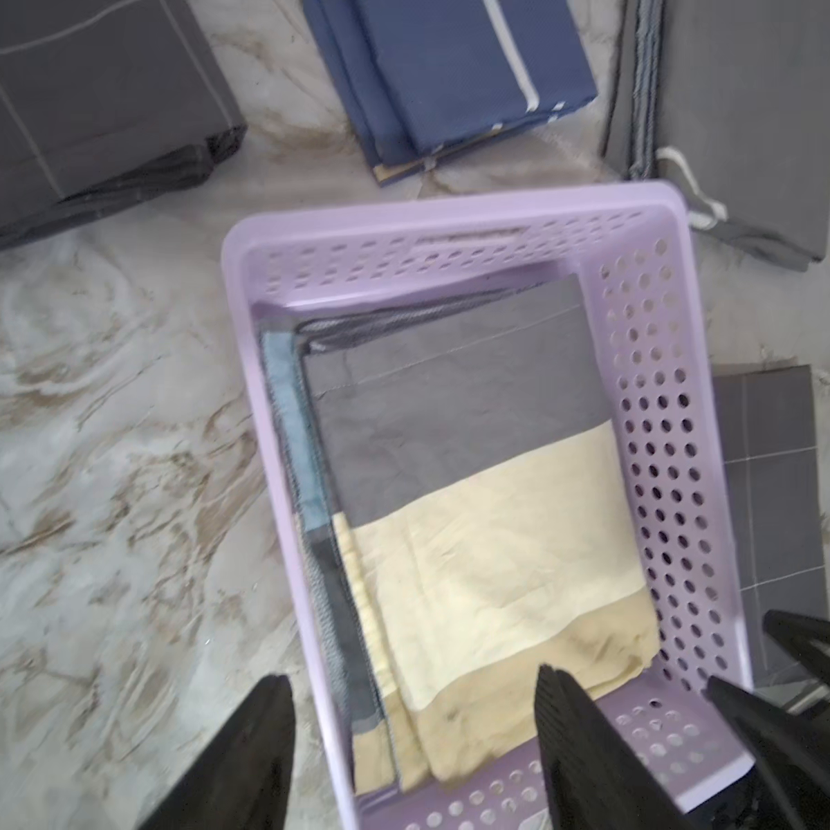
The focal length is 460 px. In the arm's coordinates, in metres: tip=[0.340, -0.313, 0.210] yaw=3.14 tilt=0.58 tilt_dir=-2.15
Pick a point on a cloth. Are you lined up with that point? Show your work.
Cloth: pixel (449, 73)
Spot straight below the gripper: (311, 525)
Error right in the picture ≈ 0.085 m
Error up in the picture ≈ 0.257 m
Picture right, in the arm's axes = (cos(yaw), sin(yaw)) = (cos(3.14), sin(3.14)) = (-1.000, 0.002)
Picture up, in the arm's axes = (-sin(yaw), cos(yaw)) = (-0.002, -1.000)
Move = error right · picture right + error up · picture up = 0.085 · (-1.000, 0.002) + 0.257 · (-0.002, -1.000) = (-0.086, -0.257) m
Target = tip + move = (0.340, -0.313) + (-0.086, -0.257) = (0.254, -0.570) m
Distance to move = √((-0.086)² + (-0.257)²) = 0.271 m
Lined up (within 0.02 m)? 0.271 ≥ 0.02, so no
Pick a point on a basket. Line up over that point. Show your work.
Basket: pixel (357, 257)
Spot straight below the gripper: (311, 525)
Error right in the picture ≈ 0.019 m
Error up in the picture ≈ 0.131 m
Picture right, in the arm's axes = (cos(yaw), sin(yaw)) = (cos(3.14), sin(3.14)) = (-1.000, 0.002)
Picture up, in the arm's axes = (-sin(yaw), cos(yaw)) = (-0.002, -1.000)
Move = error right · picture right + error up · picture up = 0.019 · (-1.000, 0.002) + 0.131 · (-0.002, -1.000) = (-0.019, -0.131) m
Target = tip + move = (0.340, -0.313) + (-0.019, -0.131) = (0.321, -0.444) m
Distance to move = √((-0.019)² + (-0.131)²) = 0.132 m
Lined up before the move (within 0.02 m)? 0.132 ≥ 0.02, so no
